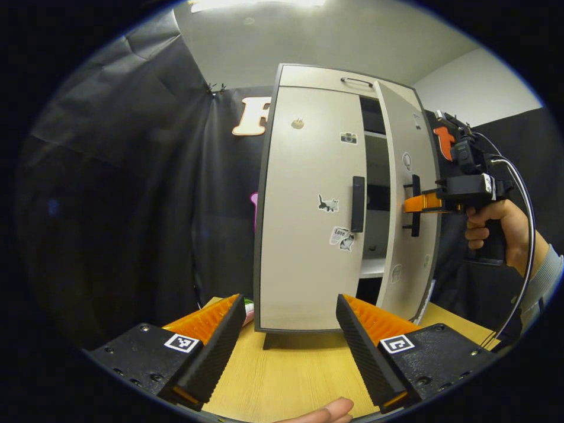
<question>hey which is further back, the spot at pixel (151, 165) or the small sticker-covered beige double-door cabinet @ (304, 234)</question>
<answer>The spot at pixel (151, 165)</answer>
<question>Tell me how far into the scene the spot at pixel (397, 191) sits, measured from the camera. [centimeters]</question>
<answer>34.2 cm</answer>
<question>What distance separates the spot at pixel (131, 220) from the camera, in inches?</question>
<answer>16.8 in</answer>
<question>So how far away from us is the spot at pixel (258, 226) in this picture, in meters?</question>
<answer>0.418 m</answer>
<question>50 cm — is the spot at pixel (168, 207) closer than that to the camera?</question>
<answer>No</answer>
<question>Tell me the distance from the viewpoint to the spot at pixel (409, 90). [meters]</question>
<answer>0.436 m</answer>
